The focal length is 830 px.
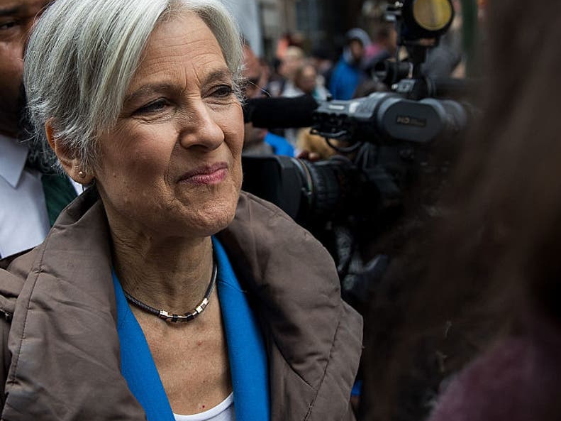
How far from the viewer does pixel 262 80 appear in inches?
248

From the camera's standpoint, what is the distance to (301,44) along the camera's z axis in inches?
535

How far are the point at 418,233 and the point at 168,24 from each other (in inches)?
37.5

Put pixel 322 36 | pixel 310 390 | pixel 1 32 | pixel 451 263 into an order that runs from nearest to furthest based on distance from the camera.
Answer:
pixel 451 263
pixel 310 390
pixel 1 32
pixel 322 36

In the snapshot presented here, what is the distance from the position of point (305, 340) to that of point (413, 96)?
1.04 m

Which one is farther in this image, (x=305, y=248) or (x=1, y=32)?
(x=1, y=32)

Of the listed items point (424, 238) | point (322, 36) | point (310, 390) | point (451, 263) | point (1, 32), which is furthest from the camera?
point (322, 36)

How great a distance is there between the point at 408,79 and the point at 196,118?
110cm

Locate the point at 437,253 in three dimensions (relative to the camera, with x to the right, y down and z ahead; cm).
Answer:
(12, 3, 67)

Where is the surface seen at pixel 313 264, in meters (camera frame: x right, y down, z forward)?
(0.07, 0.12, 1.83)

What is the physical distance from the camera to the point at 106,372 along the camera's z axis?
1.41 metres

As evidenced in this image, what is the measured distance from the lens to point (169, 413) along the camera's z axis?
153cm

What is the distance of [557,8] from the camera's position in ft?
1.94

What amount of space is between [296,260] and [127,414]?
0.58 meters

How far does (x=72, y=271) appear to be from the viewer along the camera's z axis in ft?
5.09

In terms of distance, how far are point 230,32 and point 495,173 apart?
1.31 meters

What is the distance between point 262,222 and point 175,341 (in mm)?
345

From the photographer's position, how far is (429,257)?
69 cm

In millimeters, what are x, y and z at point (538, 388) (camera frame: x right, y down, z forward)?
(204, 141, 670)

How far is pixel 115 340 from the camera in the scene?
58.6 inches

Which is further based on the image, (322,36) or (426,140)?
(322,36)

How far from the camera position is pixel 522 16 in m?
0.62

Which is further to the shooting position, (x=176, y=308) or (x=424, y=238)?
(x=176, y=308)
